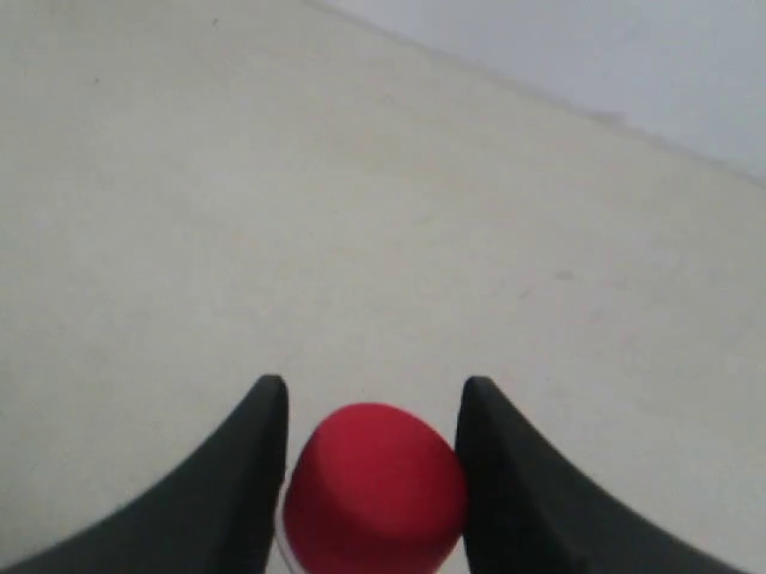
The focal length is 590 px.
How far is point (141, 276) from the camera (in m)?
0.355
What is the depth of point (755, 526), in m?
0.290
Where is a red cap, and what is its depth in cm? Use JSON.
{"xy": [374, 484], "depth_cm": 9.8}
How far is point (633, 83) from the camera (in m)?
0.375
